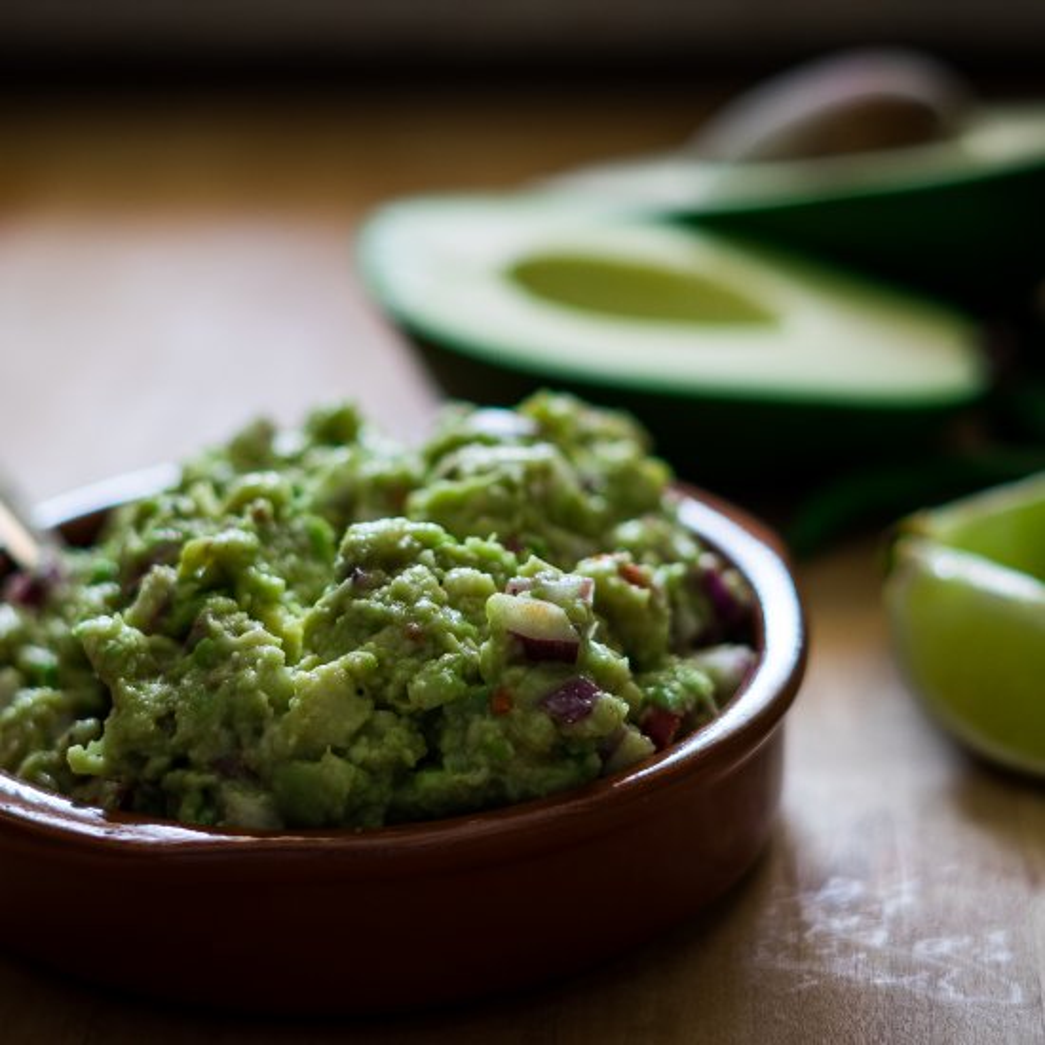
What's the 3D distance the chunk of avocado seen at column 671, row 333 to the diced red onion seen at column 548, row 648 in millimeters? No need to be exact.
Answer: 140 mm
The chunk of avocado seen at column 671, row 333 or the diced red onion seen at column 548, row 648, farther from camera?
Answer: The chunk of avocado
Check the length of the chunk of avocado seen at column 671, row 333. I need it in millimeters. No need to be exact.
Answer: 107 mm
